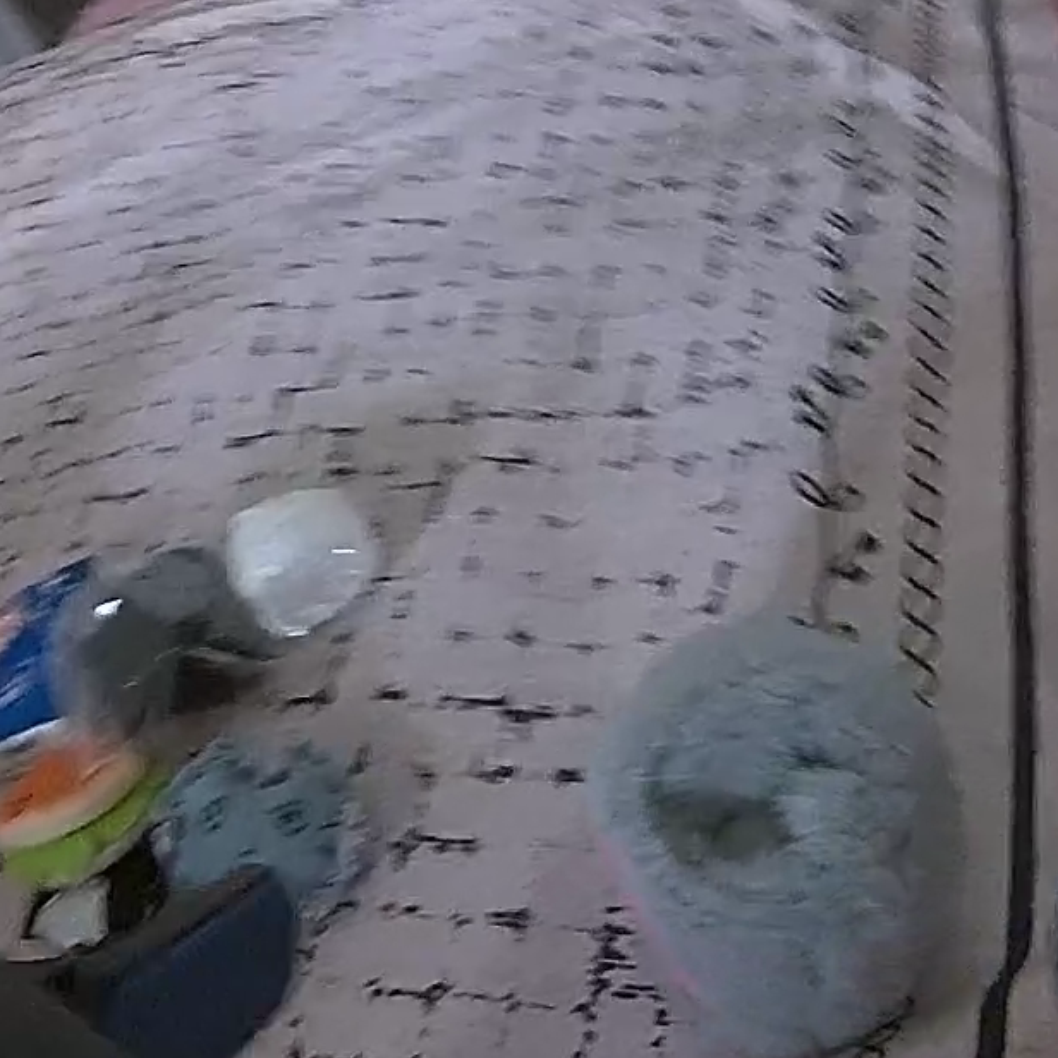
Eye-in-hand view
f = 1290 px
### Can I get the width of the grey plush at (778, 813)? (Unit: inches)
Roughly 2.8 in.

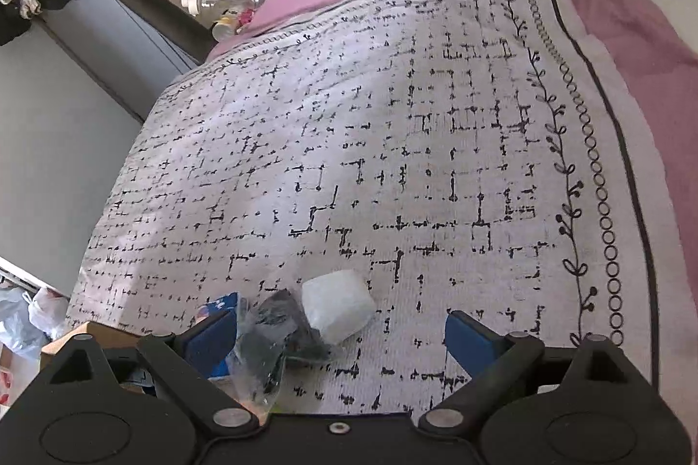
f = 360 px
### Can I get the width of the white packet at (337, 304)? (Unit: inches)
Roughly 1.7 in.

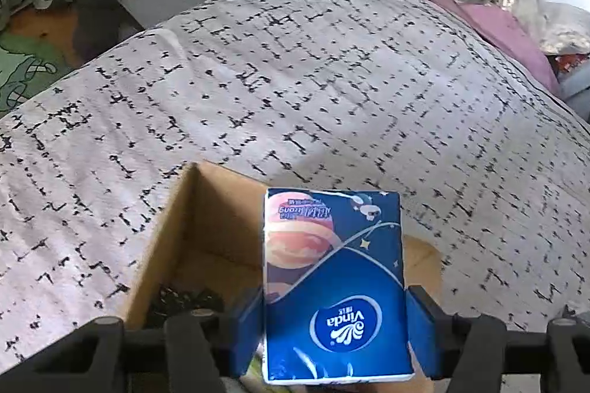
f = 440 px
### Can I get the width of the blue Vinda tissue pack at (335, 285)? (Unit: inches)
Roughly 1.8 in.

